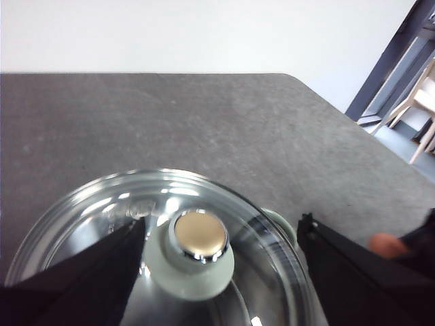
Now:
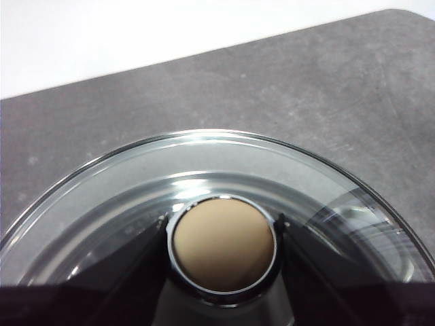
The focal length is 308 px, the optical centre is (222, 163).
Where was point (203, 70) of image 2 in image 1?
[138, 90]
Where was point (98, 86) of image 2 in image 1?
[31, 83]
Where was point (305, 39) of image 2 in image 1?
[223, 82]
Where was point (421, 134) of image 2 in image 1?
[299, 171]
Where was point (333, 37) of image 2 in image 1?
[244, 86]
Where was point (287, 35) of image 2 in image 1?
[209, 76]
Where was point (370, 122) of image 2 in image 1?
[267, 157]
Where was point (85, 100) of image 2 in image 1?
[17, 94]
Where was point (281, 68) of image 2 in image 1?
[204, 102]
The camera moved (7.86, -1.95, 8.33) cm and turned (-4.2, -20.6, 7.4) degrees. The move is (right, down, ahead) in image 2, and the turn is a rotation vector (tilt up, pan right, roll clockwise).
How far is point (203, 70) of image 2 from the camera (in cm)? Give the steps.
Match in image 1: (138, 90)
Lens distortion: small
Corrected for the turn = (138, 90) rotated by (4.2, 20.6, -7.4) degrees = (240, 73)
Parallax in x = 240 − 203 = 37 px
Pixels from centre = 240 − 222 = 18 px
Depth = (focal length × move right − pixels from centre × move ahead) ÷ parallax = (308 × 7.86 − 18 × 8.33) ÷ 37 = (2420.88 − 149.94) ÷ 37 = 2270.94 ÷ 37 = 61.4 cm
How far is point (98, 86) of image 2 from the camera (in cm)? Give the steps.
Match in image 1: (31, 83)
Lens distortion: small
Corrected for the turn = (31, 83) rotated by (4.2, 20.6, -7.4) degrees = (150, 87)
Parallax in x = 150 − 98 = 52 px
Pixels from centre = 150 − 222 = -72 px
Depth = (focal length × move right − pixels from centre × move ahead) ÷ parallax = (308 × 7.86 − (-72) × 8.33) ÷ 52 = (2420.88 − (-599.76)) ÷ 52 = 3020.64 ÷ 52 = 58.1 cm
